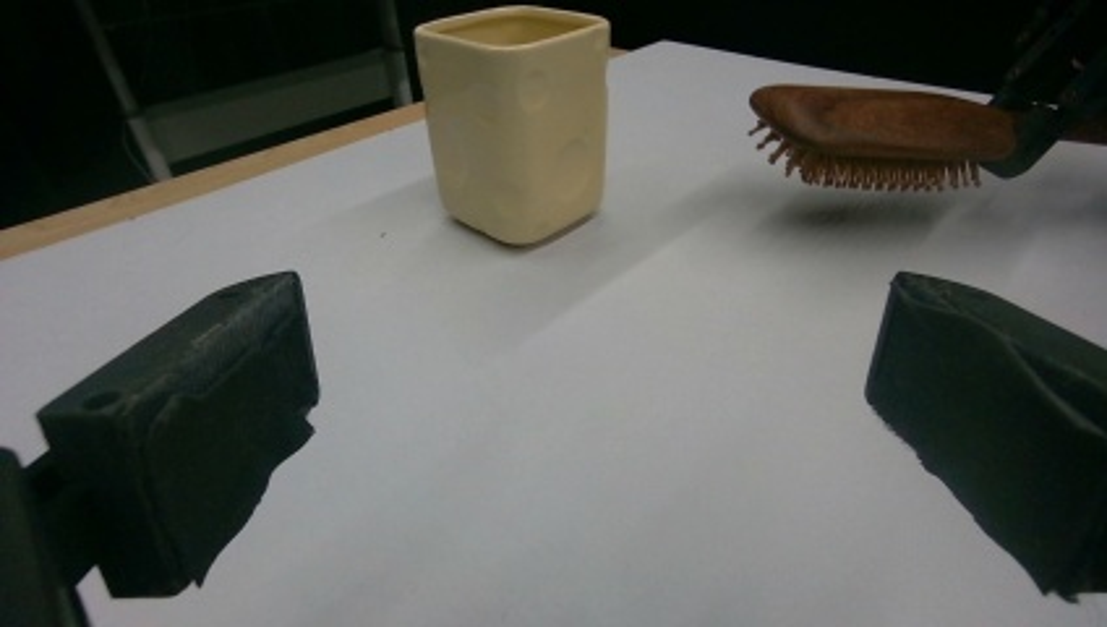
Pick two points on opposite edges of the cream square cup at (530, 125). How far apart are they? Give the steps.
Real span ≈ 9.5 cm
Edges: (429, 125), (604, 125)
Span in pixels = 604 − 429 = 175 px
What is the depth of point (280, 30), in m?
1.656
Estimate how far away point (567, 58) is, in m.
0.275
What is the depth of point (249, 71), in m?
1.670
